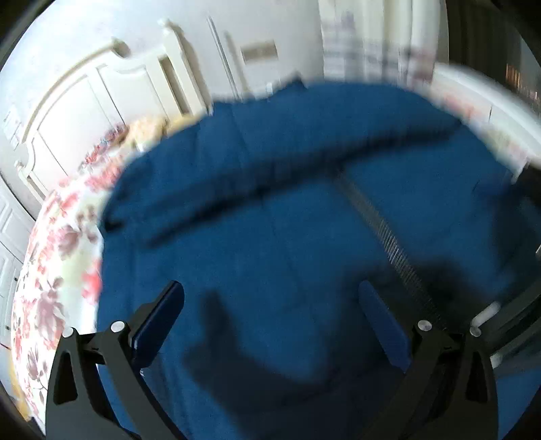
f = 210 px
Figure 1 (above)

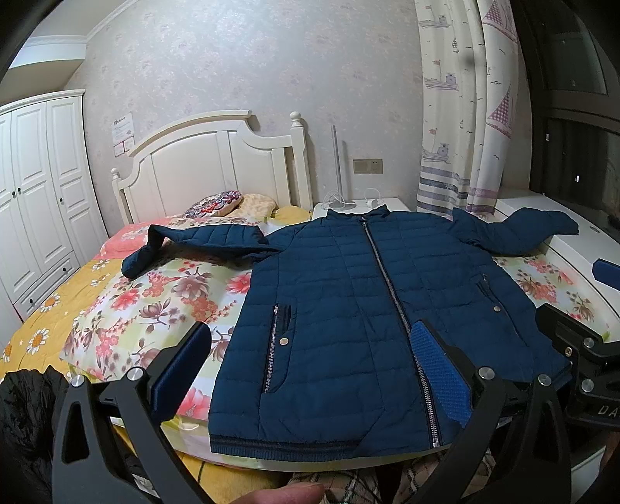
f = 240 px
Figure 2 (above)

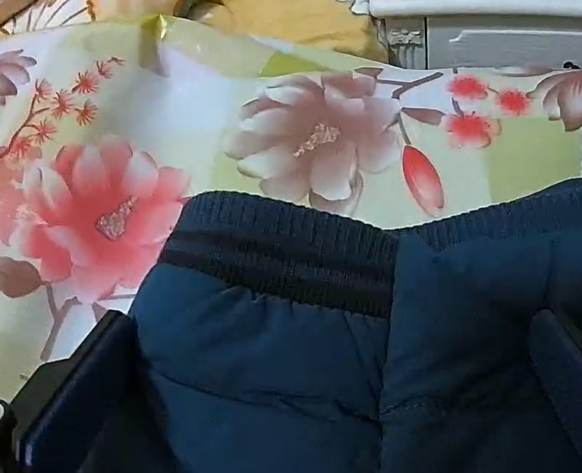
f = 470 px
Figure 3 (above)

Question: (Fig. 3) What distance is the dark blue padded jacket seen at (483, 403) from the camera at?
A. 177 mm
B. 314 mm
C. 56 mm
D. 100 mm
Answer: D.

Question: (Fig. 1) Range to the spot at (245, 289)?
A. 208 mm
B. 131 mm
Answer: B.

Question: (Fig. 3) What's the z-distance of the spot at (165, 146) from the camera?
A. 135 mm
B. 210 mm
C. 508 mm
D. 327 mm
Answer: B.

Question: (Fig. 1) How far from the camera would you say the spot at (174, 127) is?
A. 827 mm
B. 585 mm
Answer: A.

